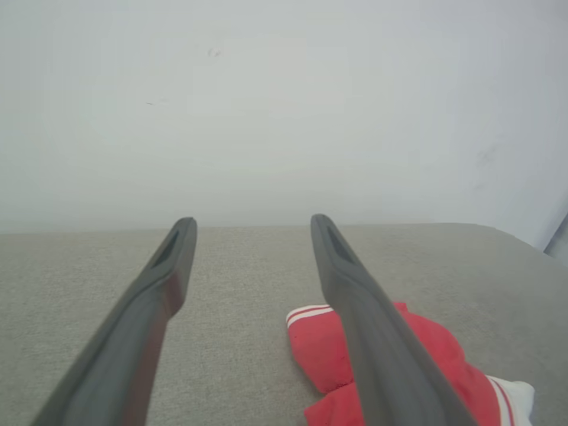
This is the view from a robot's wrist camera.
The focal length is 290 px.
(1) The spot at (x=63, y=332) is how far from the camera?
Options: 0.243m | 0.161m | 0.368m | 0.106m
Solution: 0.243m
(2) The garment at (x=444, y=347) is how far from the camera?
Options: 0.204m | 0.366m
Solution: 0.204m
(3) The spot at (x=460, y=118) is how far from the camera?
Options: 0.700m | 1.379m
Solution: 0.700m
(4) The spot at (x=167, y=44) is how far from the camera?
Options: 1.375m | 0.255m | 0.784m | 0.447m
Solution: 0.447m
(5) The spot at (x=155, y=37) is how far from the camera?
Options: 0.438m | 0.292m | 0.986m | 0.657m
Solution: 0.438m
